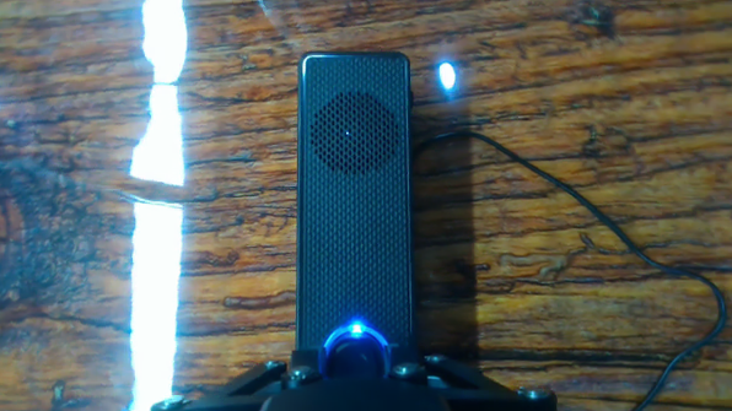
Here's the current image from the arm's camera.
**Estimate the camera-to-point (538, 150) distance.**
32.8 centimeters

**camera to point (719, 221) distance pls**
31.3 centimeters

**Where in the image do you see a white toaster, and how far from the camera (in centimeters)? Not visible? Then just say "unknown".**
unknown

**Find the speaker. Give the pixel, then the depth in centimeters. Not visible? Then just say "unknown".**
(354, 198), 27.4 centimeters

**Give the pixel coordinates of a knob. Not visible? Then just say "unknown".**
(354, 351)

